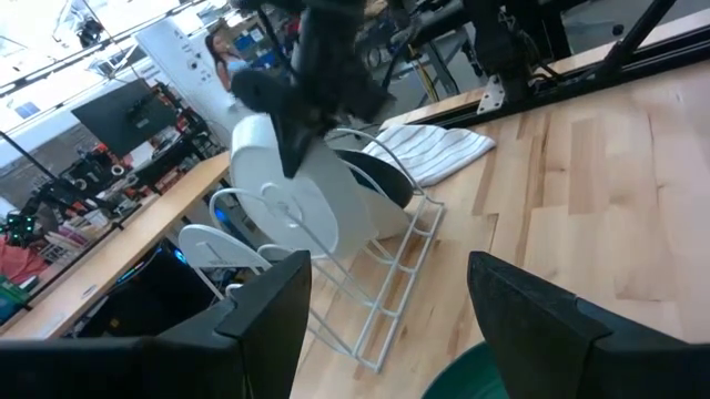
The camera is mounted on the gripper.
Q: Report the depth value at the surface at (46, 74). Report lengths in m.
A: 3.66 meters
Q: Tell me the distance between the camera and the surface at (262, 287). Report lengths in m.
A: 0.08 meters
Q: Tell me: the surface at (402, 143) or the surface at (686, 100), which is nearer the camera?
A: the surface at (686, 100)
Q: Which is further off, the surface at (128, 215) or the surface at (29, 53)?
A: the surface at (29, 53)
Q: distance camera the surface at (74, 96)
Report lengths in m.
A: 3.80 meters
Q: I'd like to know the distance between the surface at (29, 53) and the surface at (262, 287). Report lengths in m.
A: 5.06 meters
